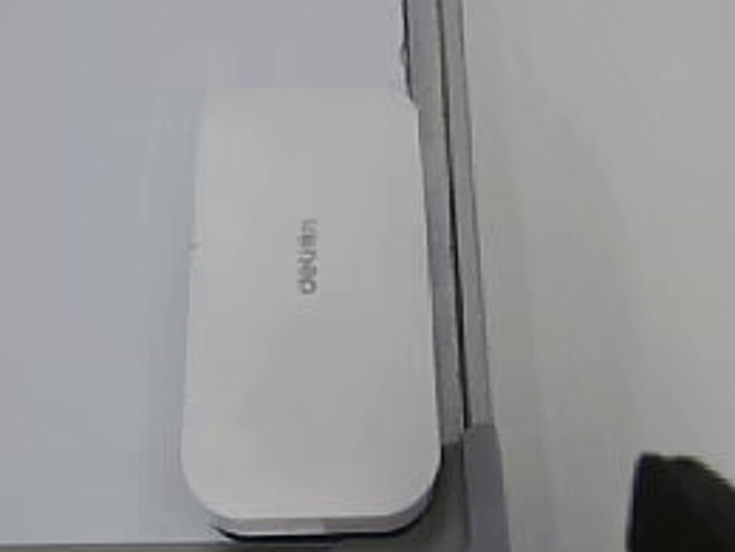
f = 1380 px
Pixel (541, 233) is at a depth of 39.8 centimetres.
Pixel (549, 267) appears at a camera distance of 39.1 centimetres.
The additional distance from the camera to pixel (298, 142), beyond pixel (261, 448), is 5.4 centimetres.
